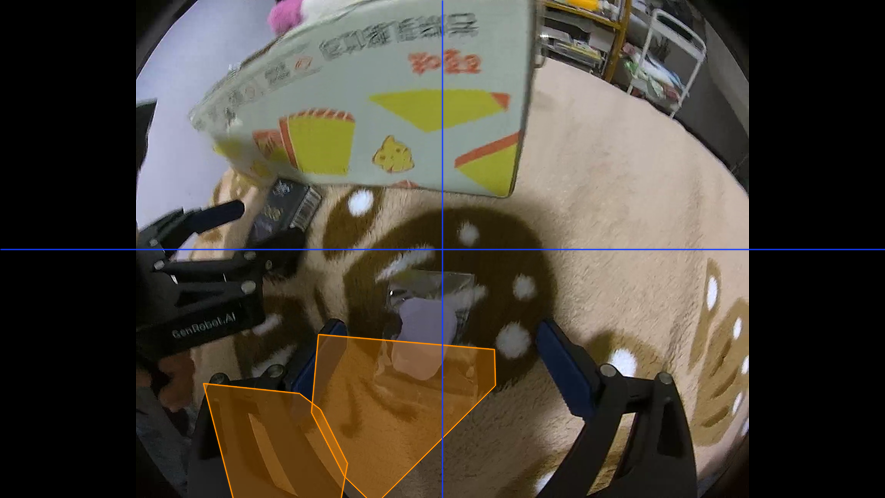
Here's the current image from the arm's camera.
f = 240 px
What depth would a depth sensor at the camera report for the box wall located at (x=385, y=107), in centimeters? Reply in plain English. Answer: It's 8 cm away.
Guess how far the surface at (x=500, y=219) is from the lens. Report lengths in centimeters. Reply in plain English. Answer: Roughly 13 cm from the viewpoint.
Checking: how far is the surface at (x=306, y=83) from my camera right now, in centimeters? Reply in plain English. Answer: It's roughly 7 cm from the lens.
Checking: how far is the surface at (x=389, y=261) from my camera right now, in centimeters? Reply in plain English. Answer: I'd say 13 cm.
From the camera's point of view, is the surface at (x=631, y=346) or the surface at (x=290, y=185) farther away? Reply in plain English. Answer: It's the surface at (x=290, y=185).
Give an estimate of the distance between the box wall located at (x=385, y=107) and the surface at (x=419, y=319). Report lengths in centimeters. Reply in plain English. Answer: 10 cm
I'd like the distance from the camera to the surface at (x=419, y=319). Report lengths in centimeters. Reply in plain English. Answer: Approximately 11 cm.
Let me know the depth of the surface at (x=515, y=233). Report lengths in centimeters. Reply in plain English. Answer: Roughly 13 cm.
